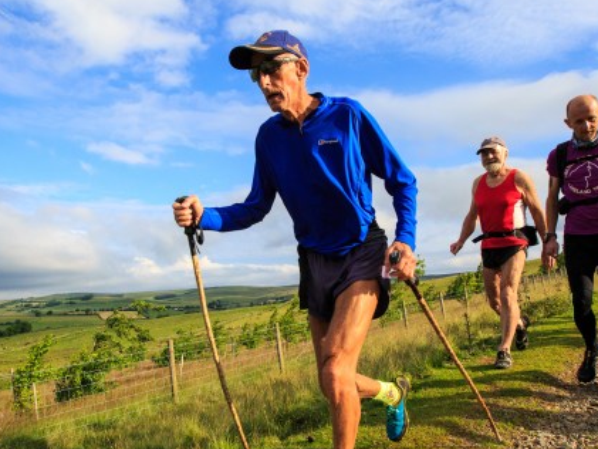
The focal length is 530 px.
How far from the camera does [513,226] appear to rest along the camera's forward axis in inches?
269

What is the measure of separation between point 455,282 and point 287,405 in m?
33.4

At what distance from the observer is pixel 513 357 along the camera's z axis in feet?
21.2

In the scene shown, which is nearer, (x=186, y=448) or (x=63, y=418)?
(x=186, y=448)

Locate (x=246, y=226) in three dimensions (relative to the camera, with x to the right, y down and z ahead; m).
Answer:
(-0.38, 0.02, 3.75)

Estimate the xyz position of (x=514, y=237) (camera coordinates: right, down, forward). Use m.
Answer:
(2.68, 0.19, 6.77)

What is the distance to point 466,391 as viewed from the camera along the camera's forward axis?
16.1 feet

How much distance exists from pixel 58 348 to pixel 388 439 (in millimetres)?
65378

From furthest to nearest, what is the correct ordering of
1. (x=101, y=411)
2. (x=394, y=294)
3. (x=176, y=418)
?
(x=394, y=294) > (x=101, y=411) > (x=176, y=418)

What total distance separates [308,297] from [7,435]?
32.5 ft

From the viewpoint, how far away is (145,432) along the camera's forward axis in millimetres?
8510

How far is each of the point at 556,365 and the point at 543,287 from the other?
18899 millimetres

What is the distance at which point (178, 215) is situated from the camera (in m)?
3.40

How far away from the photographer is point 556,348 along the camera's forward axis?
6.79 metres

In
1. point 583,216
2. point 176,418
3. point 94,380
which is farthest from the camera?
point 94,380

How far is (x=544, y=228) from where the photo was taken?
650 cm

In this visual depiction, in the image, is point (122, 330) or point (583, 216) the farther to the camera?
point (122, 330)

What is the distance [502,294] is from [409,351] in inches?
87.6

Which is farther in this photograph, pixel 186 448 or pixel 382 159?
pixel 186 448

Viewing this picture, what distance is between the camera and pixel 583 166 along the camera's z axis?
17.6 feet

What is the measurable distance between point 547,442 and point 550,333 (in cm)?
531

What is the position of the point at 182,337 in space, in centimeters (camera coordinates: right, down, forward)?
(-525, 508, 2326)

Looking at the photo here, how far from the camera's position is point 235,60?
10.6ft
